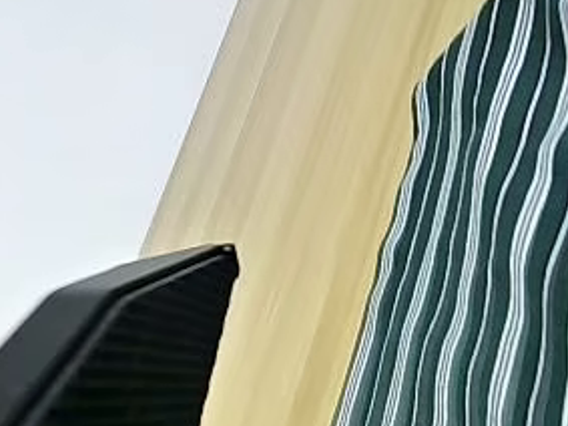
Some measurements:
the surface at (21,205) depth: 74.5 centimetres.
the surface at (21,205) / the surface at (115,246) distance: 10.6 centimetres.
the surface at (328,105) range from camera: 46.6 centimetres.
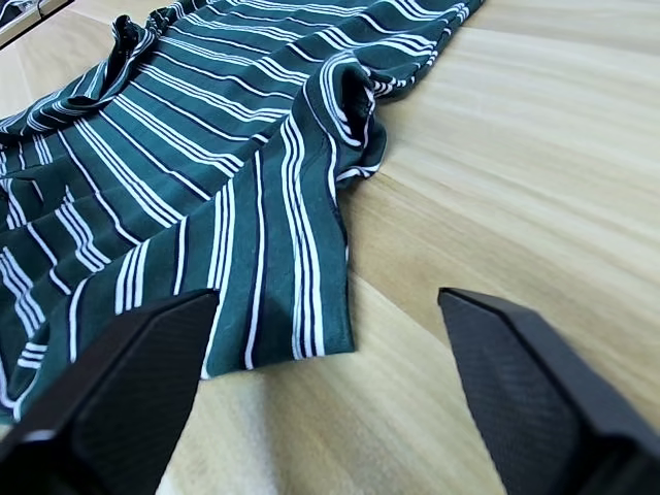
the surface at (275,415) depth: 10.1 centimetres.
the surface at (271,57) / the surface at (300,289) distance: 17.5 centimetres.
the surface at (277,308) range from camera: 11.1 centimetres.
